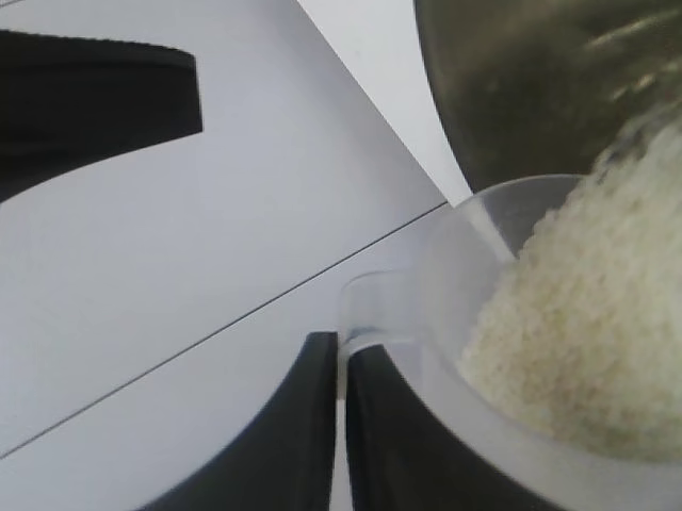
depth to pixel column 191, row 102:
12.8 cm
pixel column 195, row 431 observed depth:
39.8 cm
pixel column 374, row 252 distance from lens:
46.9 cm
pixel column 58, row 302 camera depth:
44.6 cm
pixel column 195, row 431 to pixel column 68, row 186 straight line:
25.0 cm
